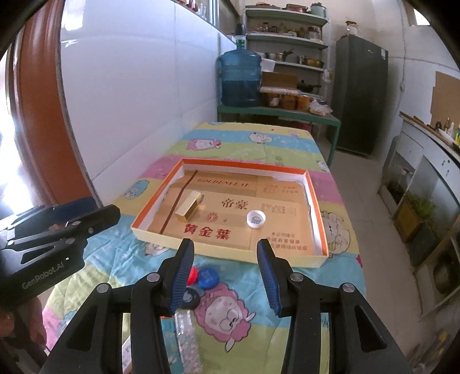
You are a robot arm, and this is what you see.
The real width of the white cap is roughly 1.3 inches.
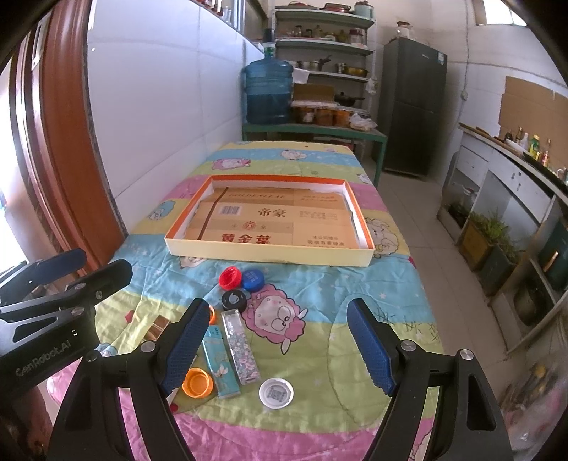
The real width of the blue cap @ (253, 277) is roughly 1.1 inches.
